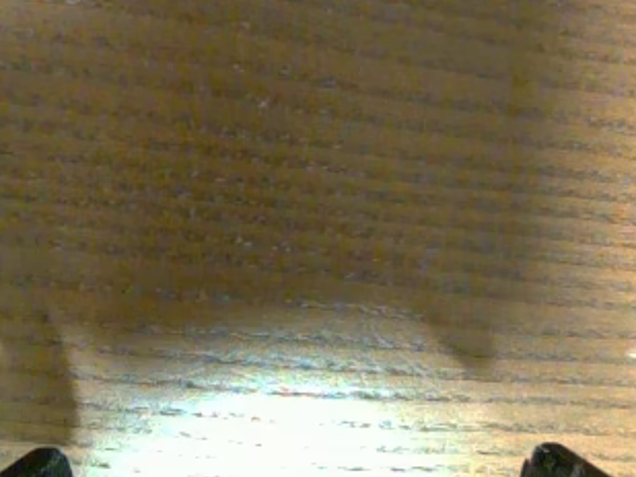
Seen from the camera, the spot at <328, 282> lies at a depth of 4.1 inches.
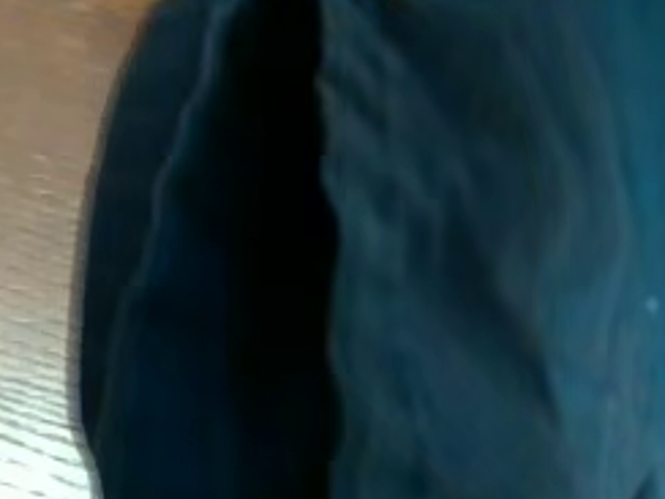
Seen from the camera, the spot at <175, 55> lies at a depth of 9.4 inches.
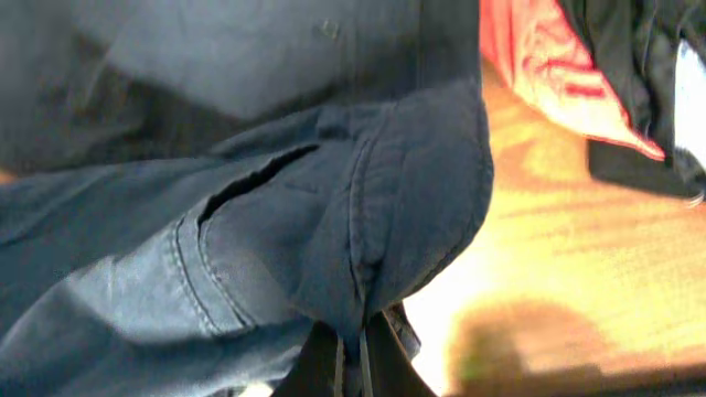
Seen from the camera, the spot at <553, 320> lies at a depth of 11.1 inches.
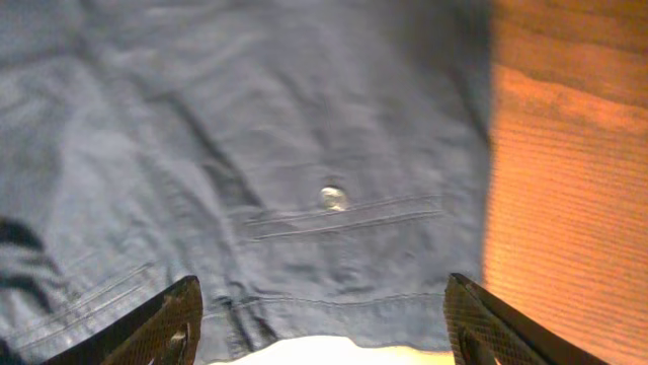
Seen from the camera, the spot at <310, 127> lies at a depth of 9.2 inches.
